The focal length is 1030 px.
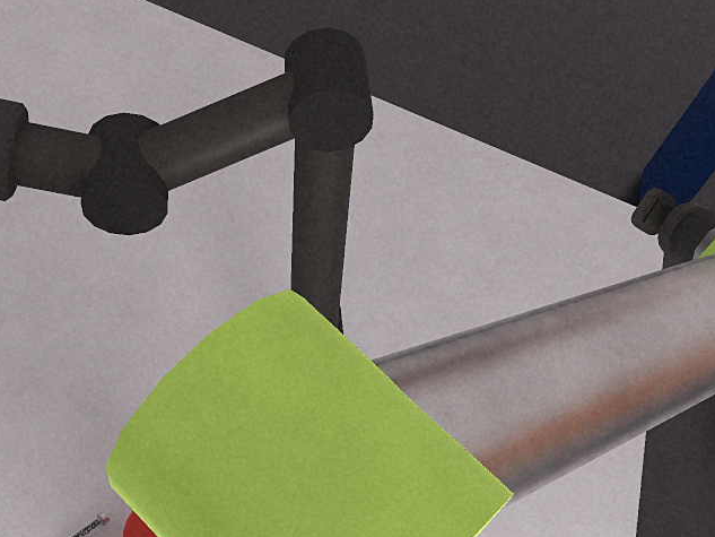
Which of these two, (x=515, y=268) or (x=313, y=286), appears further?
(x=515, y=268)

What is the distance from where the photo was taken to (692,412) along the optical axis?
233.8 cm

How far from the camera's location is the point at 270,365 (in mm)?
303

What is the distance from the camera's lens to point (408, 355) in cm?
36.3

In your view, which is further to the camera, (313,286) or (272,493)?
(313,286)

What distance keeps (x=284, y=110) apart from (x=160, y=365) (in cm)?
42.7

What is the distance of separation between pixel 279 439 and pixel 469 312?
883 millimetres

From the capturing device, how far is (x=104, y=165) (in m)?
0.650

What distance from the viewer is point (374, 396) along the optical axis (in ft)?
1.019

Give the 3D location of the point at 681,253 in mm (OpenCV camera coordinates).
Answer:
(227, -10, 720)

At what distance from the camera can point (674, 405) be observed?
0.452m

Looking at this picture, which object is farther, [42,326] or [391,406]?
[42,326]

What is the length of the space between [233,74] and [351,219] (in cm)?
26.0

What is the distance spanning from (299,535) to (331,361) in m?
0.054

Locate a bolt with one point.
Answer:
(99, 520)

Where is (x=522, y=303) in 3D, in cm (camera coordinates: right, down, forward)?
(19.2, 4.1, 119.5)

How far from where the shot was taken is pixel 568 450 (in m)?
0.383

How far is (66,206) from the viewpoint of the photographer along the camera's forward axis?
1095 mm
